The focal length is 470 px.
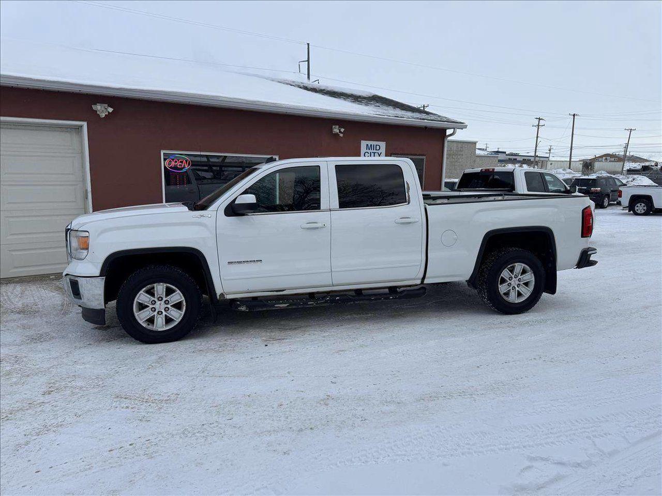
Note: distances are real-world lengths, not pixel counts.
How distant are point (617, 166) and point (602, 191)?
64.5 m

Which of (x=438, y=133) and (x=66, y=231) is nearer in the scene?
(x=66, y=231)

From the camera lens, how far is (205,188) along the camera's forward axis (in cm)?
997

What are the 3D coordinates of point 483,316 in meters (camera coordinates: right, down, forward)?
(1.92, 0.87, 5.90)

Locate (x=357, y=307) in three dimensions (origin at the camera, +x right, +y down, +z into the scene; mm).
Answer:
(359, 804, 6316)

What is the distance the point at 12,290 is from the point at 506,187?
9974mm

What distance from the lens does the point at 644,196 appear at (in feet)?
65.0

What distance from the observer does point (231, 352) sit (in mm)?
4805

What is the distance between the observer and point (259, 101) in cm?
989

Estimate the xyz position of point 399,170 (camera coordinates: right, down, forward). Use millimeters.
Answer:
(823, -929, 5637)

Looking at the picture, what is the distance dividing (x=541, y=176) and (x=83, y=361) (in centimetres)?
1080

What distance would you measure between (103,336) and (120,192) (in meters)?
4.51

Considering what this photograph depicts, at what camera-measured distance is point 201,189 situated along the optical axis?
9.95m

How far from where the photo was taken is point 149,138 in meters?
9.26

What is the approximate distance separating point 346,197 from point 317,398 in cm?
244

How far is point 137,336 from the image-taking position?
500cm

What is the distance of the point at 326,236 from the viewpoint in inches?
207

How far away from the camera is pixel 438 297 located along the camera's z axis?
686 centimetres

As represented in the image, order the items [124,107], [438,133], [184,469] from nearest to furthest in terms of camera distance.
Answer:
[184,469] < [124,107] < [438,133]

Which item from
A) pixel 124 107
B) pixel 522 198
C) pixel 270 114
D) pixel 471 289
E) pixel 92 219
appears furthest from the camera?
pixel 270 114

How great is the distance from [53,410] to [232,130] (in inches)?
294

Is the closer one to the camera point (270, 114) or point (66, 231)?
point (66, 231)

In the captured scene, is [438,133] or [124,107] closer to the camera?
[124,107]
